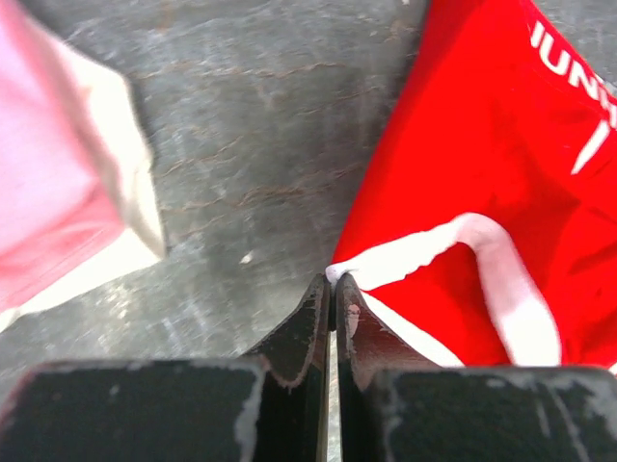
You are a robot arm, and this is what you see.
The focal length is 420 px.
pixel [386, 263] z-depth - 20.4 cm
depth of pixel [443, 301] - 21.7 cm
d(pixel [277, 148], pixel [414, 97]) - 7.0 cm
estimated depth of pixel [420, 66] - 20.2 cm
camera range to pixel [414, 97] - 19.8 cm
